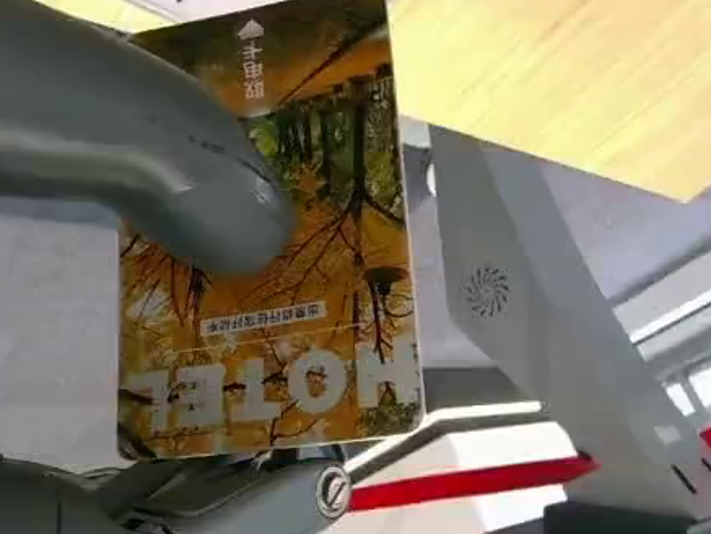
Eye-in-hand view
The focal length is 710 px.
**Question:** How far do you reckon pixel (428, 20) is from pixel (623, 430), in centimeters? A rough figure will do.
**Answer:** About 93 centimeters

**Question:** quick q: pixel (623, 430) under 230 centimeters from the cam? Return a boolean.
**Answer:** True

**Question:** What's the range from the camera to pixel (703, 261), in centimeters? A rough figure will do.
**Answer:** About 314 centimeters

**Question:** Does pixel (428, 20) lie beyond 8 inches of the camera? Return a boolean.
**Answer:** True

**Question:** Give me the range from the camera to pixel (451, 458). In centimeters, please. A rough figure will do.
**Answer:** About 303 centimeters

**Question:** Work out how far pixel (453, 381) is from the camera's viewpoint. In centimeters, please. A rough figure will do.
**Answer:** About 326 centimeters

